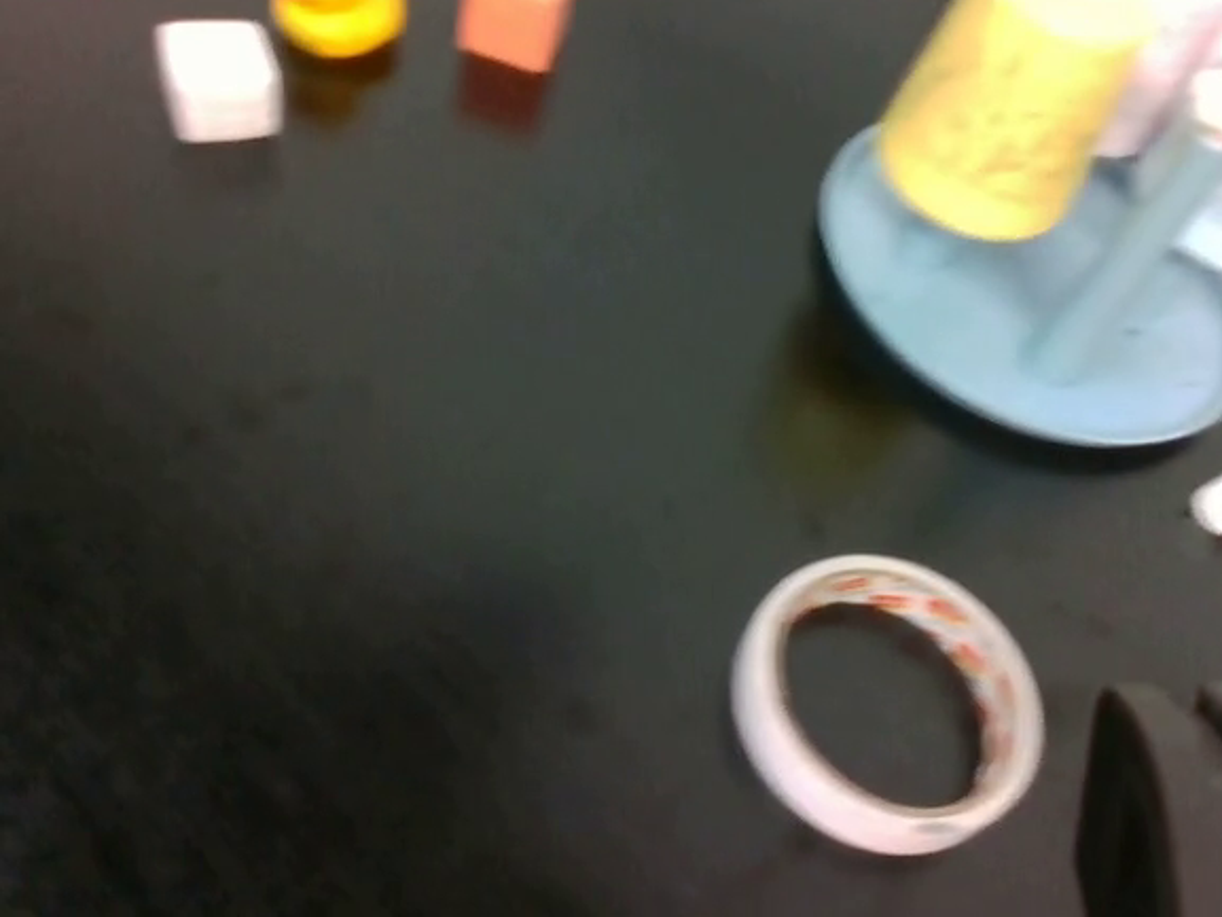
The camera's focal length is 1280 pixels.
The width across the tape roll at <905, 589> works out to 9.0 centimetres.
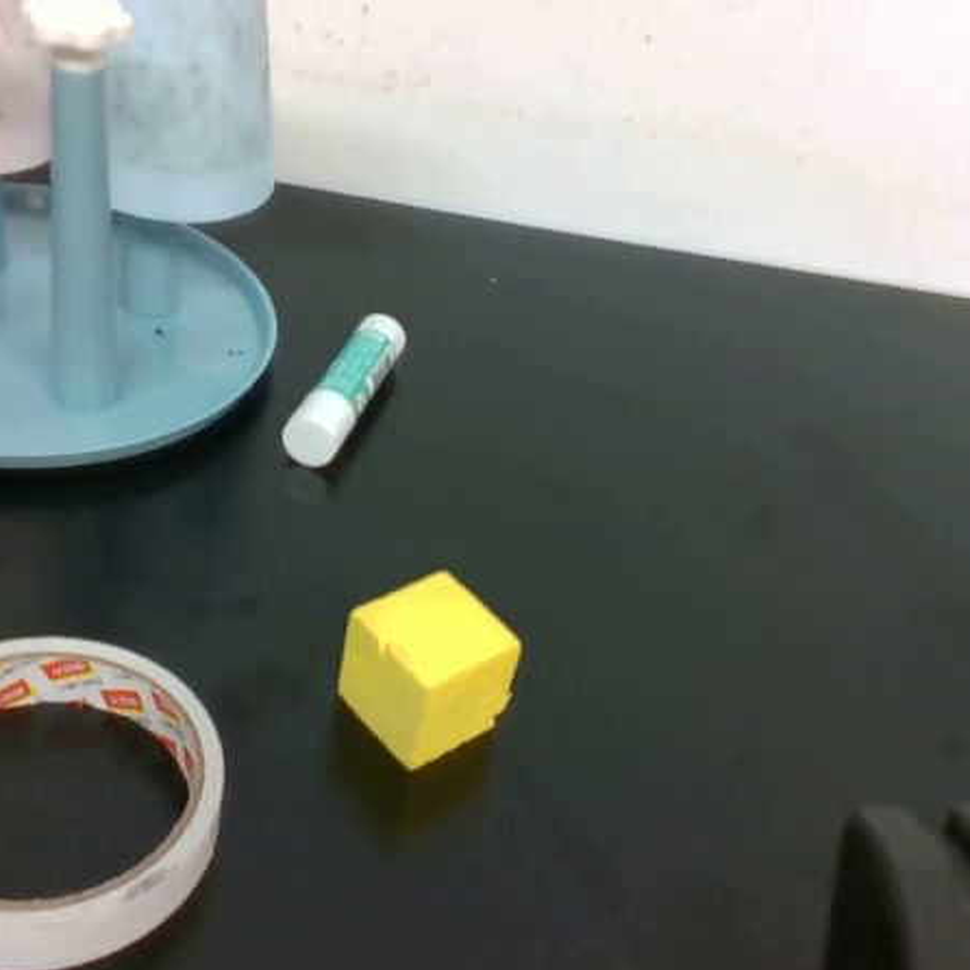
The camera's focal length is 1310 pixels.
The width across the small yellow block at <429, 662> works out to 4.6 centimetres.
